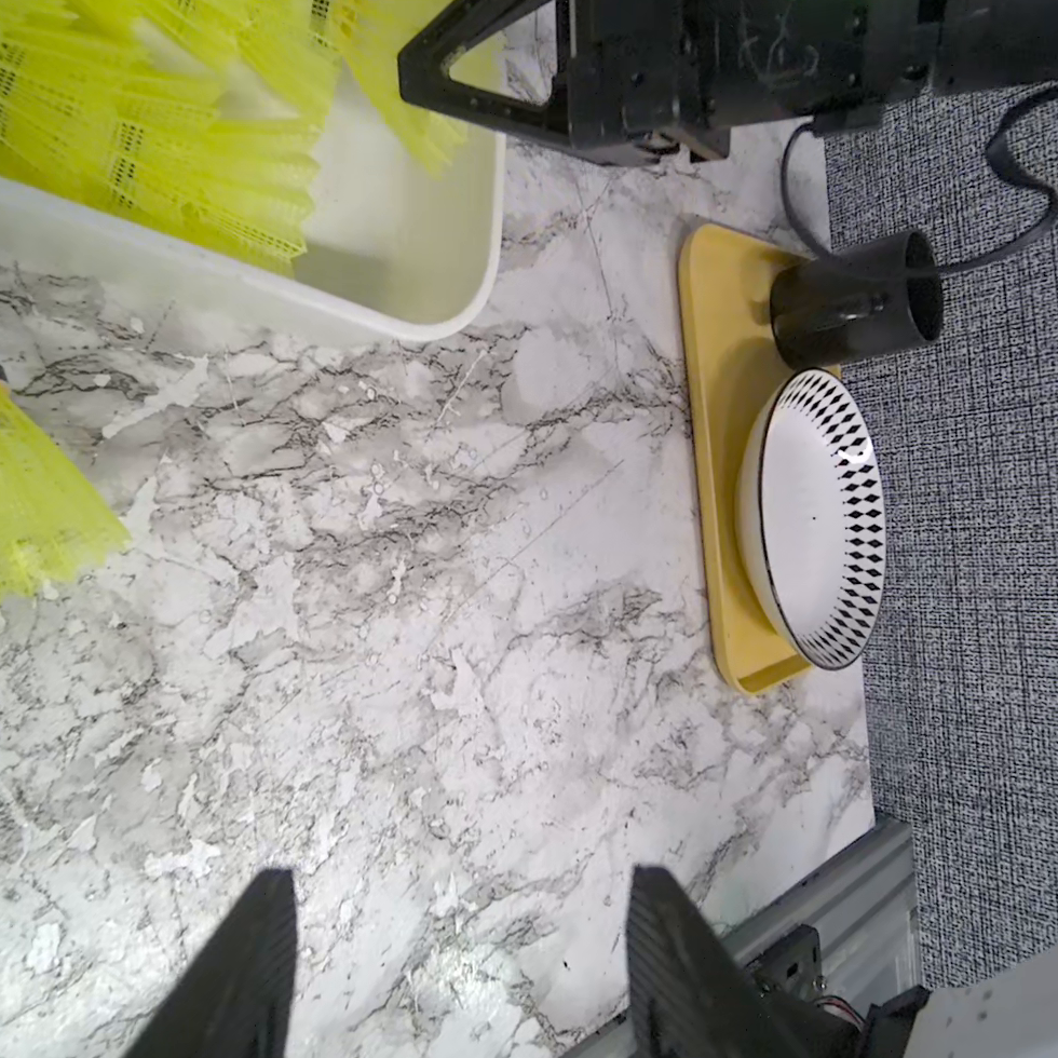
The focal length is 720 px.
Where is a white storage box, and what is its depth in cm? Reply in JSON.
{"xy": [403, 232], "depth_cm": 33.5}
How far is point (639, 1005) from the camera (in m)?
0.087
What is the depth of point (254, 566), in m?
0.286
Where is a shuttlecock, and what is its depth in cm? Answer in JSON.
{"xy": [0, 520], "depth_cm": 20.1}
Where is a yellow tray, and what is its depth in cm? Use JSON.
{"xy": [742, 372], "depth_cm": 53.4}
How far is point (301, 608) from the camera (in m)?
0.297
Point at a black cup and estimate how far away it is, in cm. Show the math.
Position in the image: (864, 304)
Opposite edges: (845, 252), (868, 357)
Span in the image = √((868 - 845)² + (357 - 252)²) = 107 px
Actual span ≈ 7.4 cm
Distance = focal length × actual span / span in the image = 720 × 7.4 / 107 = 49.8 cm
